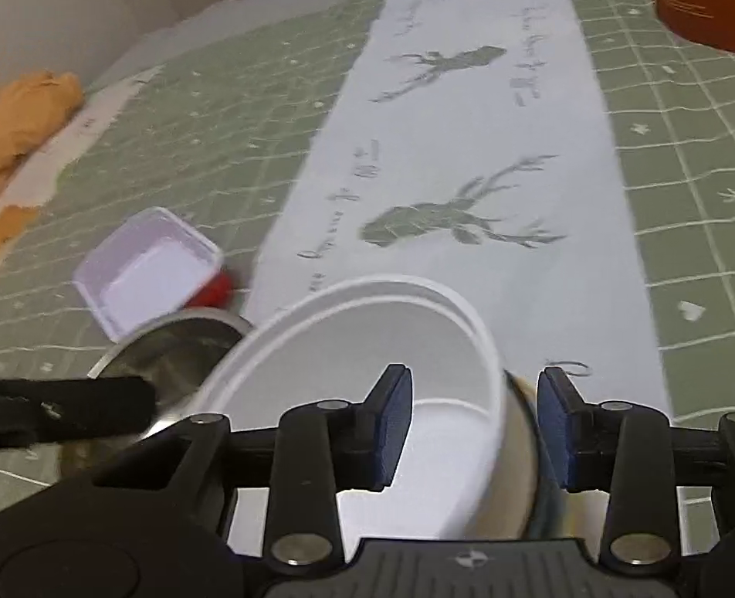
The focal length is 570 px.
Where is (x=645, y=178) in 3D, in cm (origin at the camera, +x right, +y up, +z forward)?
(20.2, 8.7, 37.9)

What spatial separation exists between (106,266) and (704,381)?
0.524 m

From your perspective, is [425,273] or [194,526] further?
[425,273]

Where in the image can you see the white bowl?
(380, 341)

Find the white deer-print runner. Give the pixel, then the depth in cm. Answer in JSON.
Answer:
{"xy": [465, 124], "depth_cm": 52.0}

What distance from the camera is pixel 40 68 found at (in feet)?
4.482

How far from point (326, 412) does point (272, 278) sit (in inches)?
14.67

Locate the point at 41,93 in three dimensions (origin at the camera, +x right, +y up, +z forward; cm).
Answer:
(-80.4, 45.6, 115.6)

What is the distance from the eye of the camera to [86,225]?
69.4cm

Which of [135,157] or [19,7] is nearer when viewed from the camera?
[135,157]

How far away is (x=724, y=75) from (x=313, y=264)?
414 millimetres

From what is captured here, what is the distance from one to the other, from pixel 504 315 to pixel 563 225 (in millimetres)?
86

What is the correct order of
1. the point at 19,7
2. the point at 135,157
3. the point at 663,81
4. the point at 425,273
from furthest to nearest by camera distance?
the point at 19,7
the point at 135,157
the point at 663,81
the point at 425,273

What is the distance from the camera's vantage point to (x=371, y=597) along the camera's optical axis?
0.053 m

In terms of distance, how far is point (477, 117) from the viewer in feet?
1.711

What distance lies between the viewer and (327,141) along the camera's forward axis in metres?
0.597

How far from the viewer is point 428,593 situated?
0.172ft

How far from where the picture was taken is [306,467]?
0.259 feet

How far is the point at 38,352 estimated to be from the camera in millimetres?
527
